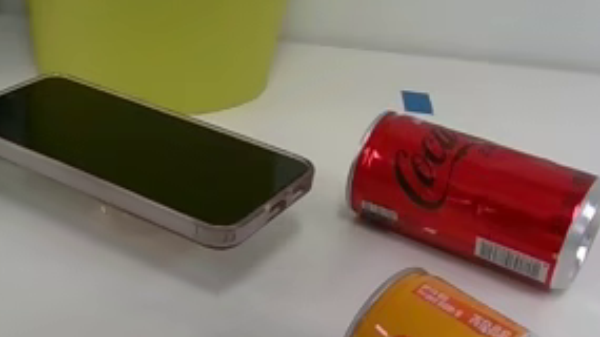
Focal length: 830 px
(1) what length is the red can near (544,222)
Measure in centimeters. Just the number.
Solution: 10.6
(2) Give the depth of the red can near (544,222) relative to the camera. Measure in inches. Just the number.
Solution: 13.5
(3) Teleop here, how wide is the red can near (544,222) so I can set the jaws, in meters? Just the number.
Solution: 0.052
